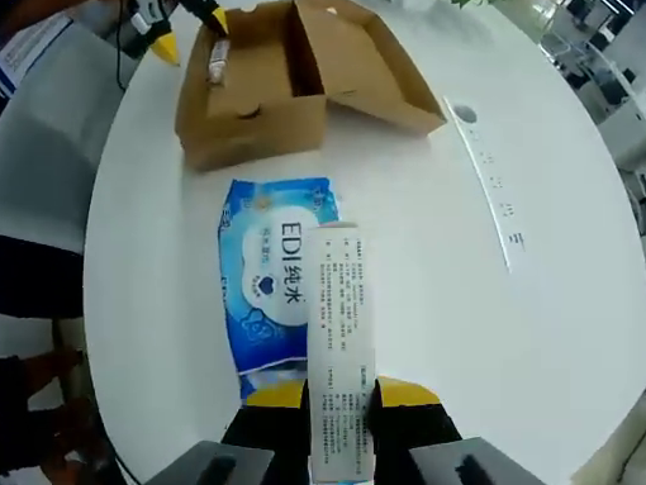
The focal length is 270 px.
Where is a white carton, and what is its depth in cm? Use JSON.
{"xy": [336, 291], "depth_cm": 11.0}
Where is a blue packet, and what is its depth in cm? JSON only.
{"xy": [266, 219], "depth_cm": 24.4}
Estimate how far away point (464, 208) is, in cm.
30.6
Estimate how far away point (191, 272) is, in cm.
26.0
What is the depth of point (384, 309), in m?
0.27
